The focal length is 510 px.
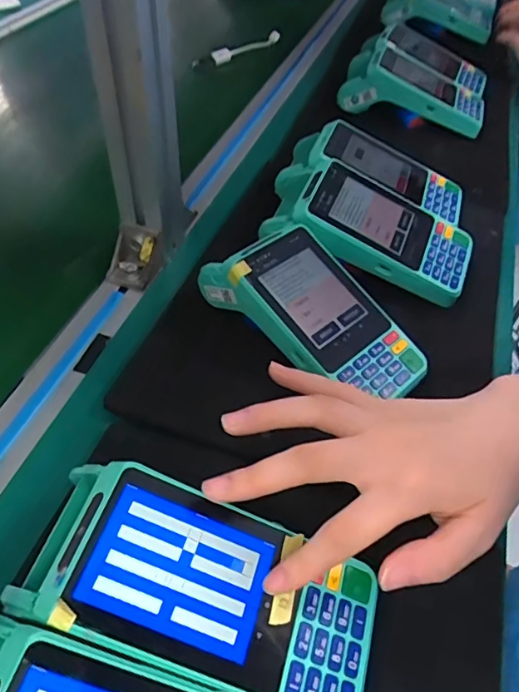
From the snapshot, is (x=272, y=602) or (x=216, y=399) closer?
(x=272, y=602)

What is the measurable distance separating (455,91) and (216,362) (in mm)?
539

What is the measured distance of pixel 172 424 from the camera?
344mm

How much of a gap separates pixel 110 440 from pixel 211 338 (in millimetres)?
110

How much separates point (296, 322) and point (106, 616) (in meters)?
0.207

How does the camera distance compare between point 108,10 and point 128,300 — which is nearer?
point 108,10

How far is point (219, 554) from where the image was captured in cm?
24.2

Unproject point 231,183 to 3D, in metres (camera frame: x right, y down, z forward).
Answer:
(-0.029, -0.171, 0.534)

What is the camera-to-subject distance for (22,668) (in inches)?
7.63

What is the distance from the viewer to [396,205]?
436mm

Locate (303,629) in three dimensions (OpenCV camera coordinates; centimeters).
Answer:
(2.1, 13.1, 23.5)

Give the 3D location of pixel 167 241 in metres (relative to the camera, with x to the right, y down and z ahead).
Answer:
(-0.082, -0.093, 0.453)

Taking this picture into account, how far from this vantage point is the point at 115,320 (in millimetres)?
410

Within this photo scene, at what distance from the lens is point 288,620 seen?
0.235 meters

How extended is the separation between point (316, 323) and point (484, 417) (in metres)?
0.129

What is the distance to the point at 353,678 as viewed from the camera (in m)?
0.231

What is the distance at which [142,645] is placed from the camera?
0.213m

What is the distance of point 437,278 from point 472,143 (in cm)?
34.3

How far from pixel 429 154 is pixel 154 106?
0.448 m

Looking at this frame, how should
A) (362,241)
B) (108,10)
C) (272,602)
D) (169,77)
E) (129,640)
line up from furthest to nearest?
(362,241) > (169,77) > (108,10) > (272,602) > (129,640)

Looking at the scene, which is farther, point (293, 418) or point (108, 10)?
point (108, 10)

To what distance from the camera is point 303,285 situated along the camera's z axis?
0.362 meters

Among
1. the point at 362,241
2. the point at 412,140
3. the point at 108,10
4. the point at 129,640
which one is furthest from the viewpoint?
the point at 412,140
